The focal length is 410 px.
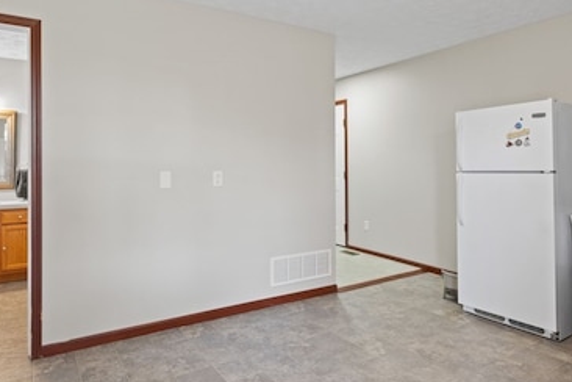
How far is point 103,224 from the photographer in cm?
294

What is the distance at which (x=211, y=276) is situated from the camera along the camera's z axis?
3407mm

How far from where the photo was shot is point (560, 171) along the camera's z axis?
2.93 metres

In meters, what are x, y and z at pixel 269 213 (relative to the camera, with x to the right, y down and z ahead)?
(-0.15, 0.19, 3.70)

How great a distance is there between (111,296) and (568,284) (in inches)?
129

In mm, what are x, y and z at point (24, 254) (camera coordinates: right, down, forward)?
(-2778, 659, 4453)

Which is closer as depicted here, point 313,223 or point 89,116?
point 89,116

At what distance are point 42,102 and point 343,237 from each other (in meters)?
4.45

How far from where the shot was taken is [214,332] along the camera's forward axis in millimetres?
3171

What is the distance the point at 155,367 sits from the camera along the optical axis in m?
2.64

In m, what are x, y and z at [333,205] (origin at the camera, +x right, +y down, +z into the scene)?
(0.47, 0.14, 4.11)

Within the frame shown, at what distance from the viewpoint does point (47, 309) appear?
2780mm

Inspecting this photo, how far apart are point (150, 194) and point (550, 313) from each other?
3.00m

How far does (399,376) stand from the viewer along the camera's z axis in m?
2.51

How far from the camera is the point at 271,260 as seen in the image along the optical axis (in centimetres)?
372

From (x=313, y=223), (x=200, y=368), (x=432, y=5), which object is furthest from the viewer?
(x=313, y=223)

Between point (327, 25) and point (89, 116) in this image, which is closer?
point (89, 116)

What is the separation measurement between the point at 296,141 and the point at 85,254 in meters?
1.96

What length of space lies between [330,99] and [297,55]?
1.76 feet

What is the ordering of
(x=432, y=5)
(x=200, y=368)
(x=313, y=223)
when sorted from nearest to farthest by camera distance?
(x=200, y=368) → (x=432, y=5) → (x=313, y=223)

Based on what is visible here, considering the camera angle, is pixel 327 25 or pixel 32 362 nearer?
pixel 32 362

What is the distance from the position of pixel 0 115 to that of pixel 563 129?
5534mm

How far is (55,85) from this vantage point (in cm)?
273
